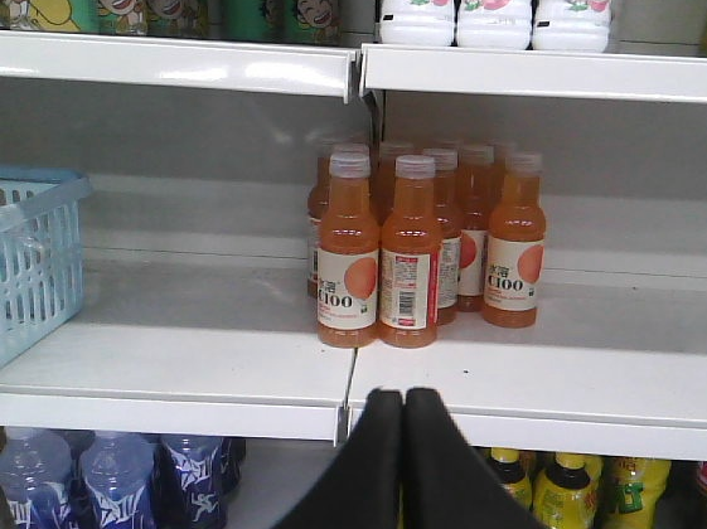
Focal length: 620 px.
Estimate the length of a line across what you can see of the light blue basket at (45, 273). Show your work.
Actual size ≈ 18.0 cm
Endpoints: (45, 169), (45, 334)
Size in pixels = 334 - 169 = 165 px
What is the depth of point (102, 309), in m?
0.714
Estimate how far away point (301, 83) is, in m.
0.448
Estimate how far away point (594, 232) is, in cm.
84.1
